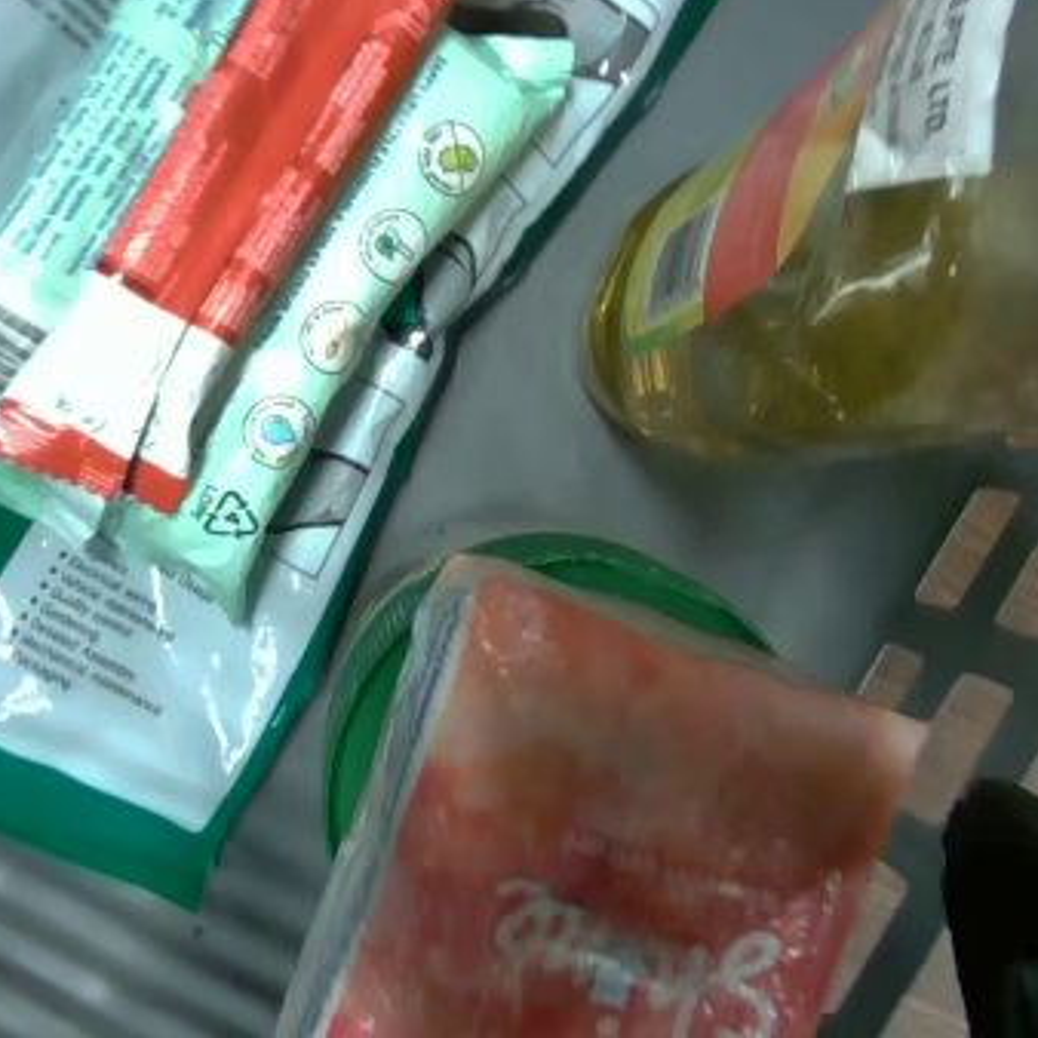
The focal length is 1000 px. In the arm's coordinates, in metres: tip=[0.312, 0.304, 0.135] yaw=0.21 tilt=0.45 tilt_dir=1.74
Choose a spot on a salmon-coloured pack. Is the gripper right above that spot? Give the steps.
Salmon-coloured pack: at (631, 796)
Where the gripper would land: (417, 816)
Gap right in the image ≈ 0.023 m
Gap up in the image ≈ 0.001 m
Image right, in the arm's axes = (cos(yaw), sin(yaw)) = (cos(0.21), sin(0.21)) = (0.978, 0.208)
Image up, in the arm's axes = (-sin(yaw), cos(yaw)) = (-0.208, 0.978)
Move = gap right × image right + gap up × image up = 0.023 × (0.978, 0.208) + 0.001 × (-0.208, 0.978) = (0.022, 0.006) m
Goal = tip + move = (0.312, 0.304) + (0.022, 0.006) = (0.334, 0.310) m
Length of the move = √(0.022² + 0.006²) = 0.023 m
Lined up (within 0.02 m)? 0.023 ≥ 0.02, so no
